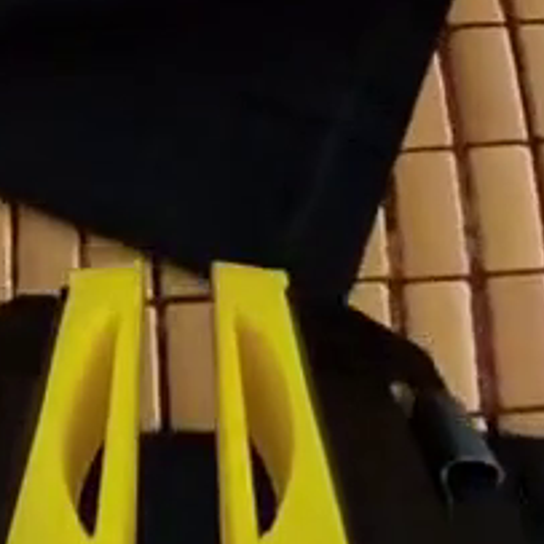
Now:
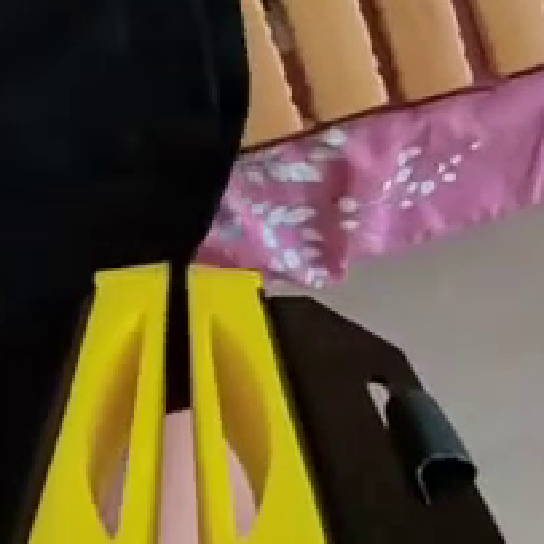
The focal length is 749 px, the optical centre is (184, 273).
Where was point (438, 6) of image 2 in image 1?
out of view
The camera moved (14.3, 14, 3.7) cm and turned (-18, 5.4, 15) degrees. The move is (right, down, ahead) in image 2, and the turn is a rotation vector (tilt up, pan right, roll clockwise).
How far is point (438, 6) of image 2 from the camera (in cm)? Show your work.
Same point in image 1: out of view, so can't triangulate
Estimated depth ≈ 20.2 cm
